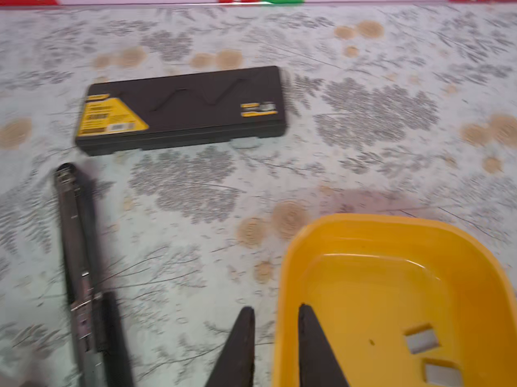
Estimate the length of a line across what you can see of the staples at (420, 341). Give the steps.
Actual size ≈ 2.6 cm
Edges: (407, 345), (436, 337)
Size in the image = √((436 − 407)² + (345 − 337)²) = 30 px
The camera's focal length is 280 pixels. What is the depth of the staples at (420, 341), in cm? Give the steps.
Depth = focal length × actual size ÷ size in the image = 280 × 2.6 ÷ 30 = 24.3 cm
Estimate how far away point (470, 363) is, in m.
0.218
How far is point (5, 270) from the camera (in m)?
0.276
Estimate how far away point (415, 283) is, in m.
0.252
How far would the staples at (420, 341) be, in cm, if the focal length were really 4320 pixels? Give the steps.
Depth = focal length × actual size ÷ size in the image = 4320 × 2.6 ÷ 30 = 374.4 cm
